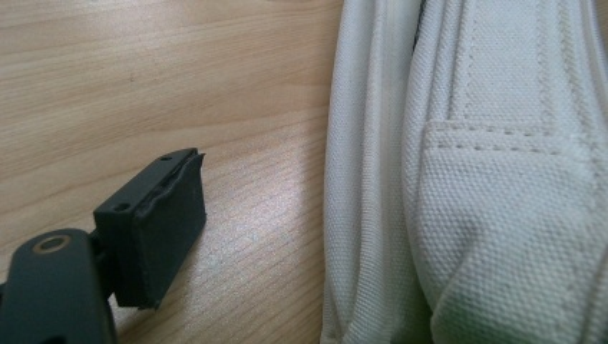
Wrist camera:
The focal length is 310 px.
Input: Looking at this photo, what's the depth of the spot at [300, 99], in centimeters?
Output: 13.6
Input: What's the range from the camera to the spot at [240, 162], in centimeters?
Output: 11.5
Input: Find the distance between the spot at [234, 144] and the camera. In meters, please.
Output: 0.118
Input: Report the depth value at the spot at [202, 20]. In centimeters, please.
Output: 14.5
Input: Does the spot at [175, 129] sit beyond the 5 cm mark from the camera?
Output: Yes
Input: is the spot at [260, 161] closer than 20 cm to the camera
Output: Yes
